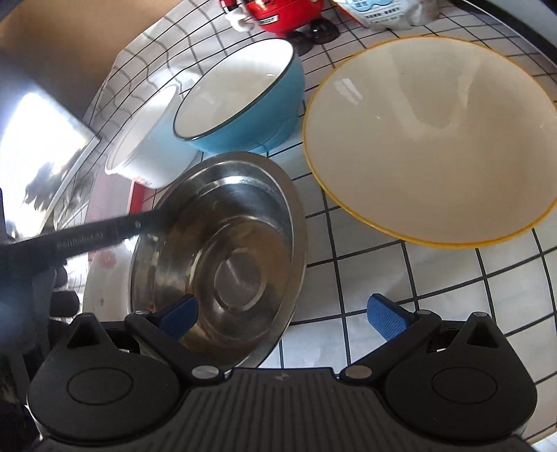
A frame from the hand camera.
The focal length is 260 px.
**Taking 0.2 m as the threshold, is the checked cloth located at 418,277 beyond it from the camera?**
No.

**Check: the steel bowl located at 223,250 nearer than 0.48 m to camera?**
Yes.

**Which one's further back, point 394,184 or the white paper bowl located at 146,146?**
white paper bowl located at 146,146

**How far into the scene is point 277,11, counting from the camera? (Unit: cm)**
23.0

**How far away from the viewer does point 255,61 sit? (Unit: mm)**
232

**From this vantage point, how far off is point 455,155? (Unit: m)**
0.155

